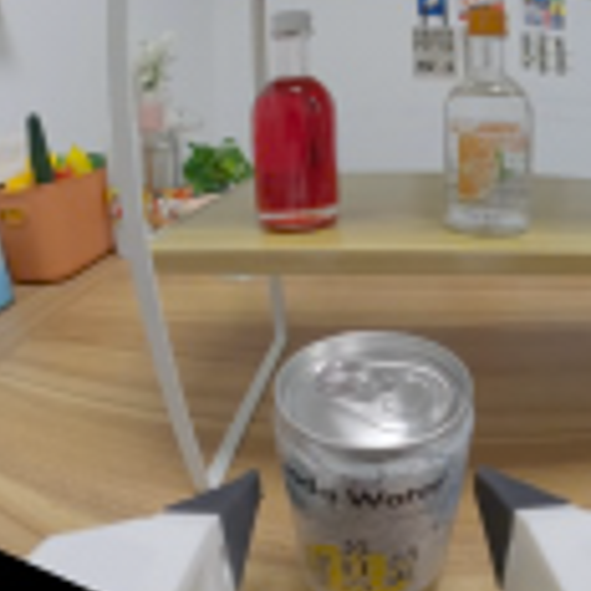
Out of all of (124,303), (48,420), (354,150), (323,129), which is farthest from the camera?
(354,150)

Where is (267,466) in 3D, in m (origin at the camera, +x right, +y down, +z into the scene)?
(-0.021, 0.112, 0.279)

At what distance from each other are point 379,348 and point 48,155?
0.62 metres

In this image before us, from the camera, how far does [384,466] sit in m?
0.10

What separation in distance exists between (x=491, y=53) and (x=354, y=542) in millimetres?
185

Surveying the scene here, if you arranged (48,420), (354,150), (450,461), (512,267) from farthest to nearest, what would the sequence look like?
(354,150)
(48,420)
(512,267)
(450,461)

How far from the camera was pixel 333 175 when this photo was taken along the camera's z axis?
0.636 feet

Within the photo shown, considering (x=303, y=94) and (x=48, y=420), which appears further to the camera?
(x=48, y=420)

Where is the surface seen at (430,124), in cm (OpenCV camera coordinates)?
(57.5, -74.4, 177.5)

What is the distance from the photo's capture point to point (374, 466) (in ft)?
0.31

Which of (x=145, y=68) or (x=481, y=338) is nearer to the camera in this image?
(x=481, y=338)

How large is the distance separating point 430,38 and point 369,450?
1.97 metres

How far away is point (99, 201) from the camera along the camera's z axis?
66.5cm

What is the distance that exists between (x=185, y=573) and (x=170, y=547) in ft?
0.03

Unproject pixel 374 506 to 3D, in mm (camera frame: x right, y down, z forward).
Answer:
(18, 53, 101)

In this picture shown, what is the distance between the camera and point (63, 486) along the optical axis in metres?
0.26

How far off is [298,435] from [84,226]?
0.65 m

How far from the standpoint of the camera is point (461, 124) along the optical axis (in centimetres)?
16.1

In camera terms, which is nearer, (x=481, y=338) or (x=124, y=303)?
(x=481, y=338)

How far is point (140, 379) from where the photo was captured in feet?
1.25

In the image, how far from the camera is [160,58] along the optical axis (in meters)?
1.20

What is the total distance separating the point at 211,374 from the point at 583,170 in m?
1.99

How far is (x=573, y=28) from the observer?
1.41m
